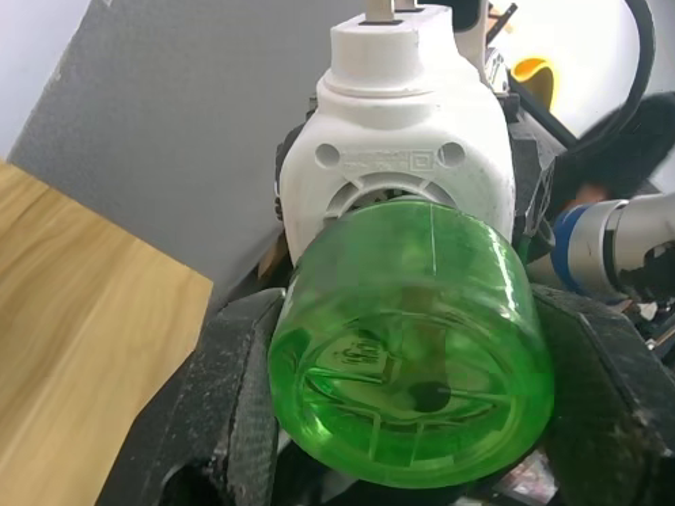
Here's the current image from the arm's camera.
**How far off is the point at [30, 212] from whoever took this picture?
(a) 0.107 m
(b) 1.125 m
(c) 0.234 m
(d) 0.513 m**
d

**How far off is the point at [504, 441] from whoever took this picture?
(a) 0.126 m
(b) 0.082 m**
b

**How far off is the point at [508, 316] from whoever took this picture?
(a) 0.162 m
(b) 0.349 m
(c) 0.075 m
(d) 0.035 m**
c

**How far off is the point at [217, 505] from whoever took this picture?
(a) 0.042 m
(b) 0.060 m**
b

